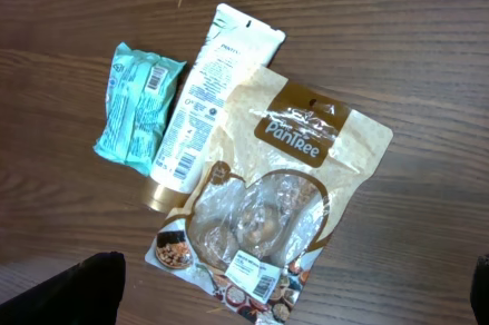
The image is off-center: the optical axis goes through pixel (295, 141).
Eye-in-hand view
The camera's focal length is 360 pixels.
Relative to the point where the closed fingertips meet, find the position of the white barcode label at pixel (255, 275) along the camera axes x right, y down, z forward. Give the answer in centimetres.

(-3.7, 9.2, 24.4)

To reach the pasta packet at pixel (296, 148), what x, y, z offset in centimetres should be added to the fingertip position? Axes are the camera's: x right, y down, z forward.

(0.2, -2.8, 23.6)

